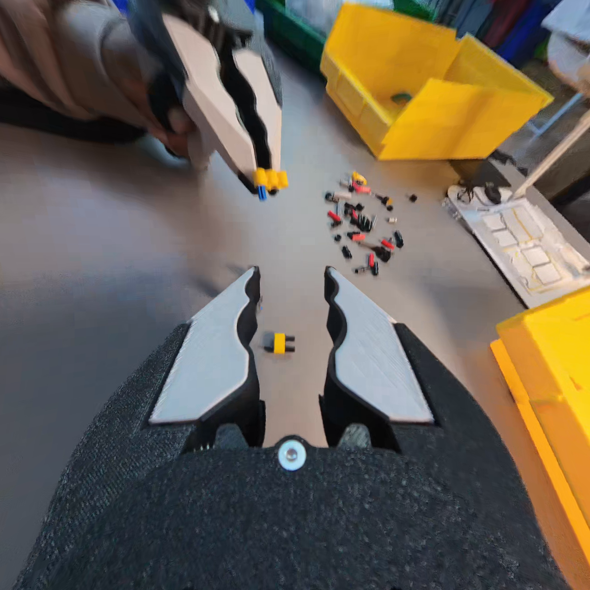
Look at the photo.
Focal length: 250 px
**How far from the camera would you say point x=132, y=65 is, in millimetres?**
That's 180 mm.

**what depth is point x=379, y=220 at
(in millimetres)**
Roughly 300 mm.

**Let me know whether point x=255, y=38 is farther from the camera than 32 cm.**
no

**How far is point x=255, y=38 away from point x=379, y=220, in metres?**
I'd say 0.202 m.

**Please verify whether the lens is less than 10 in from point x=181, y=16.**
yes

